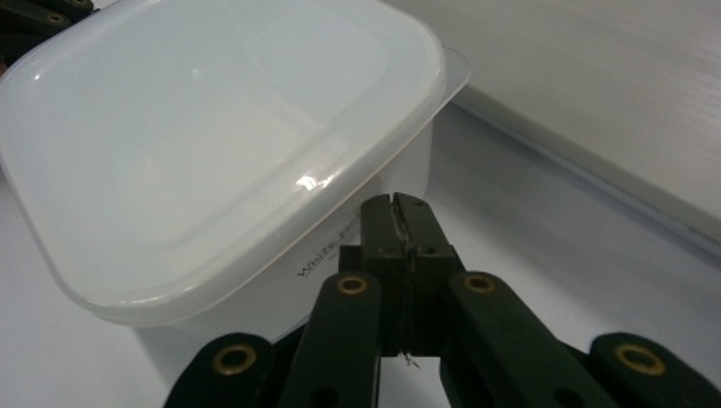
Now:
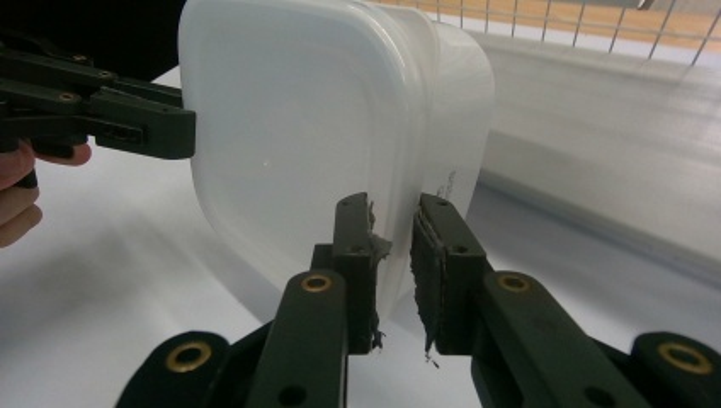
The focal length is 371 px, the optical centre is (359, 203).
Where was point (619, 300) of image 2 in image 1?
[600, 275]
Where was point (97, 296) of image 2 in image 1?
out of view
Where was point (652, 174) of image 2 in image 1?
[688, 104]
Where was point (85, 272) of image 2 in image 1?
out of view
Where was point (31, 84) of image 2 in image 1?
out of view
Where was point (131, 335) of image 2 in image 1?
out of view
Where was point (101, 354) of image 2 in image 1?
out of view
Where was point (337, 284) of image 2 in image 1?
on the gripper
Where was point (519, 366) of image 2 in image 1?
on the gripper
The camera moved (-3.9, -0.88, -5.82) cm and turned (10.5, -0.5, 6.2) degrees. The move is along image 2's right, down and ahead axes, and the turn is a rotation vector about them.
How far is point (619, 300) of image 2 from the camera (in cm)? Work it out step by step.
In image 1: (600, 275)
Lens distortion: small
With the camera's turn undone = (600, 275) rotated by (-10.5, 0.5, -6.2) degrees = (627, 321)
Parallax in y = 321 - 300 = 21 px
Pixels from centre = 321 - 203 = 118 px
Depth = (focal length * move down - pixels from centre * move ahead) / parallax = (371 * (-0.88) - 118 * (-5.82)) / 21 = (-326.48 - (-686.76)) / 21 = 360.28 / 21 = 17.2 cm
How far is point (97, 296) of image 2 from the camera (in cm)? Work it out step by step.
In image 1: out of view, so can't triangulate
Estimated depth ≈ 24.6 cm
